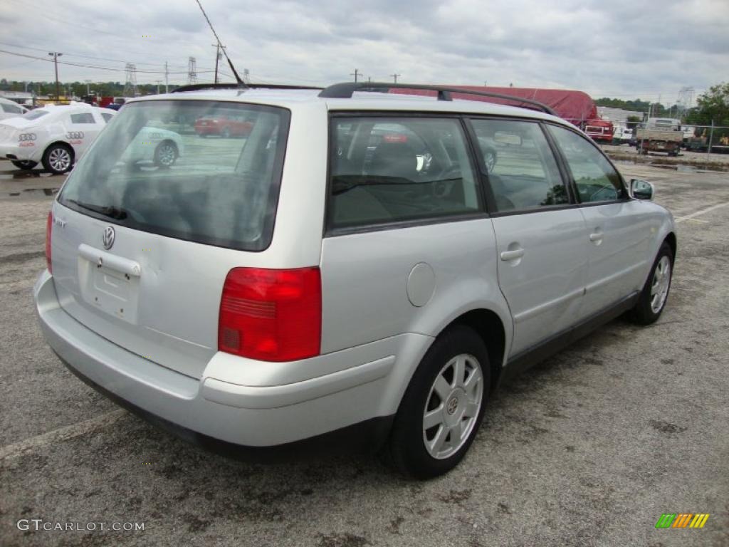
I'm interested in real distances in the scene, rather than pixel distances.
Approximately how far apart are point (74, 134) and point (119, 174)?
12.8 metres

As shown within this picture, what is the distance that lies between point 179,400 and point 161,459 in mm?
830

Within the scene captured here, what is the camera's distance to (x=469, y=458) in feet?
9.55

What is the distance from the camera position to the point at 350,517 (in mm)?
2445

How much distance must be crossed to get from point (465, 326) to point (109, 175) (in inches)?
66.3

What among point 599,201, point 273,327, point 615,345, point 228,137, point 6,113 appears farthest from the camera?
point 6,113

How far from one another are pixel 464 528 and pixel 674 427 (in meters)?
1.53

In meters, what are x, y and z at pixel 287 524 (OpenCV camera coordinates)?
(-0.30, 0.97, 2.39)

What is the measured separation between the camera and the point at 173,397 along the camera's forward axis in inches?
84.4

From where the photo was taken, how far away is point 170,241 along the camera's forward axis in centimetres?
218

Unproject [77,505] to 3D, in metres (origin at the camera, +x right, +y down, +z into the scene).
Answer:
(-1.13, 0.92, 2.44)

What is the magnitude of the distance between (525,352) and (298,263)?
1637 mm

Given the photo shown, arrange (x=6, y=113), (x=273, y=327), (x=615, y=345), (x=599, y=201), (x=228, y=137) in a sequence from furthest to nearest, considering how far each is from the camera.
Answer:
(x=6, y=113) → (x=615, y=345) → (x=599, y=201) → (x=228, y=137) → (x=273, y=327)

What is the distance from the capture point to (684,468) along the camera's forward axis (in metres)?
2.87

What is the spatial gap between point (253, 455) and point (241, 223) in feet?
2.59

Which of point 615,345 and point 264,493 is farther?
point 615,345

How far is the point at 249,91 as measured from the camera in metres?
2.64

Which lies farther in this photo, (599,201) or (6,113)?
(6,113)

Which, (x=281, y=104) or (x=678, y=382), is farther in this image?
(x=678, y=382)

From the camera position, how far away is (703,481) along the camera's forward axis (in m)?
2.77

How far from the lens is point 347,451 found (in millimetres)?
2316

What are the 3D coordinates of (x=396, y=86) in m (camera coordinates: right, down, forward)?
(0.14, -0.79, 2.62)

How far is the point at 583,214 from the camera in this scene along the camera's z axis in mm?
3500
